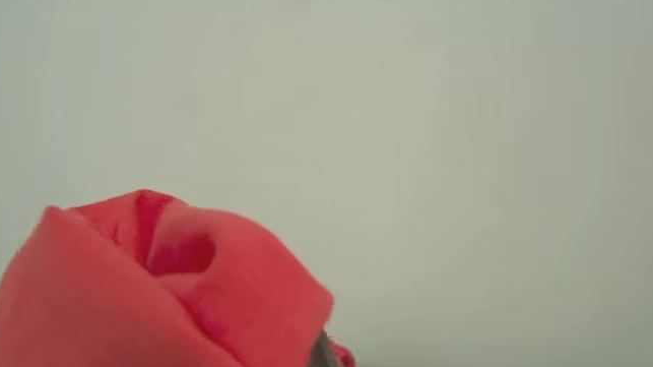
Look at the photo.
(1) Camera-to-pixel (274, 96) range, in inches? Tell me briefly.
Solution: About 24.6 in from the camera.
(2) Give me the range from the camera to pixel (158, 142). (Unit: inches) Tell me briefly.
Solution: Estimated at 24.7 in.
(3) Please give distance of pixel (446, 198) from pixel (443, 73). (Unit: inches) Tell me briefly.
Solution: Close to 6.0 in.
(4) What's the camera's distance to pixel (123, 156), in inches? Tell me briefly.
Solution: Depth: 24.7 in.
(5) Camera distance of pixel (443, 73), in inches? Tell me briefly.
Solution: About 24.9 in.
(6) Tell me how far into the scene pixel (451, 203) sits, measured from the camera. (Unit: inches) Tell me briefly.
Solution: Maybe 26.3 in.
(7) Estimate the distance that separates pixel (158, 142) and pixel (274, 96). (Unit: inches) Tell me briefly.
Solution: My estimate is 6.1 in.
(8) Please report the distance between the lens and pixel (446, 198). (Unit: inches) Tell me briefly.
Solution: 26.2 in from the camera.
